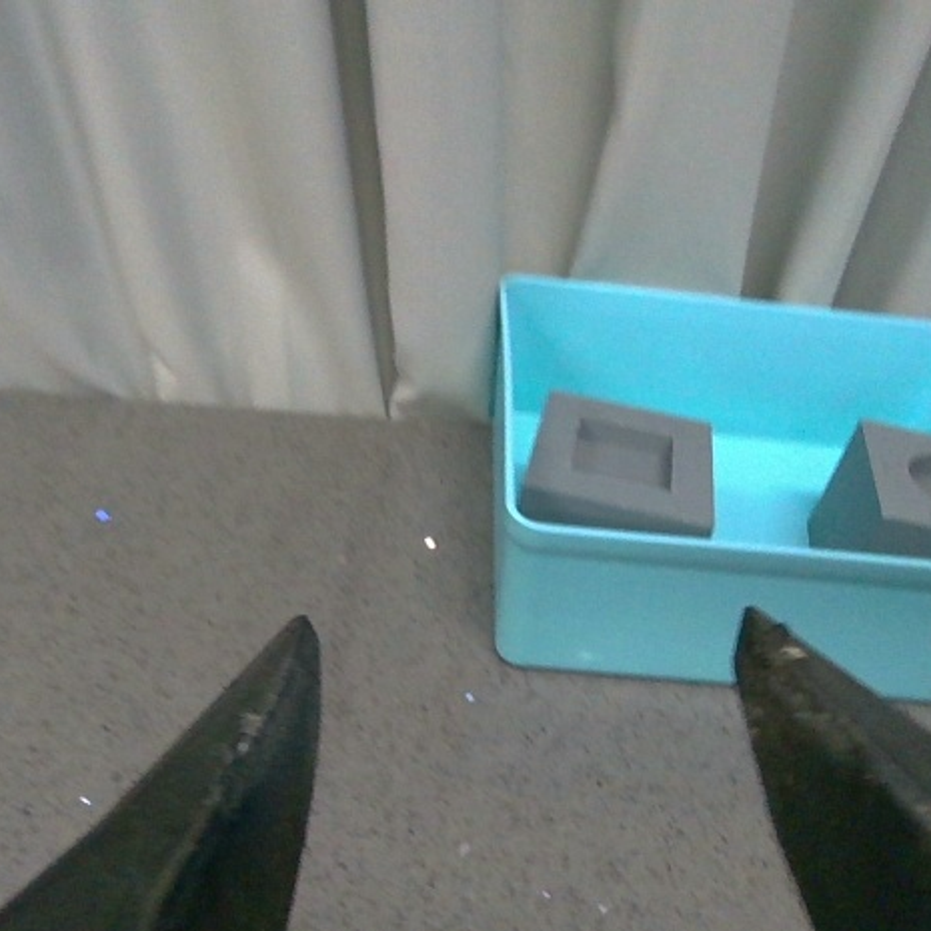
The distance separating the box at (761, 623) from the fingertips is 29 mm.
